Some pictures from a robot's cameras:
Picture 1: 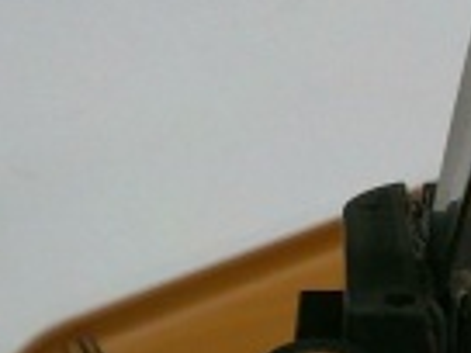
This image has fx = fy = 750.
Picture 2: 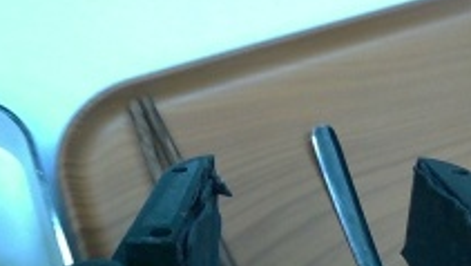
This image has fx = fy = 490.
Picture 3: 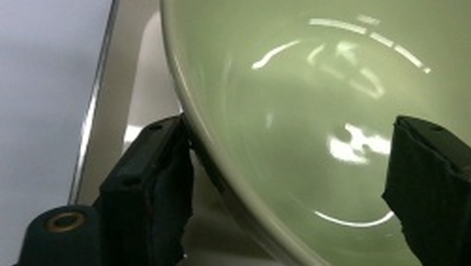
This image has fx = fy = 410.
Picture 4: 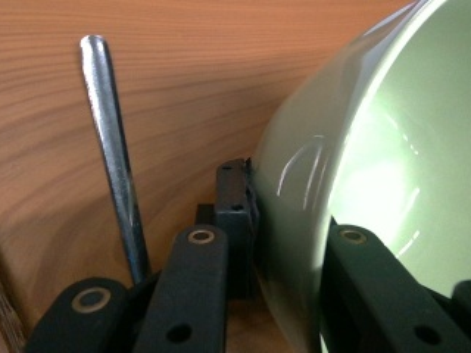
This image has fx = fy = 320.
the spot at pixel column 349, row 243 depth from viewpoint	70 mm
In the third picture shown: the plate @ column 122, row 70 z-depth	126 mm
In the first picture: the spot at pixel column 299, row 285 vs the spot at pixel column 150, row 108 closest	The spot at pixel column 299, row 285
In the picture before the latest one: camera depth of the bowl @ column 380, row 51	140 mm
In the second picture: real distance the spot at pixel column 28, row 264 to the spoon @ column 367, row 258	114 mm
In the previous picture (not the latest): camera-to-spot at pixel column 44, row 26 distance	137 mm
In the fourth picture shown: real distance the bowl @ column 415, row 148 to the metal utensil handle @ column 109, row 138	131 mm
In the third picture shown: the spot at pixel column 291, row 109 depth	128 mm
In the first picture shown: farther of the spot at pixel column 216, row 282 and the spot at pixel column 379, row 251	The spot at pixel column 216, row 282
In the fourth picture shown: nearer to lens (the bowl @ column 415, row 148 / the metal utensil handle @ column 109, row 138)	The metal utensil handle
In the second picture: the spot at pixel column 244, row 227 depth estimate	169 mm
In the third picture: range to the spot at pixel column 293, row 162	125 mm
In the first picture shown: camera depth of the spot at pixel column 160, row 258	293 mm
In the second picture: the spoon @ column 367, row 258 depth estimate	164 mm
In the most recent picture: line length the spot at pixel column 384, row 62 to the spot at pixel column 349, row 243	38 mm
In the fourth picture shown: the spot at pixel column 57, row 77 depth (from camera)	112 mm
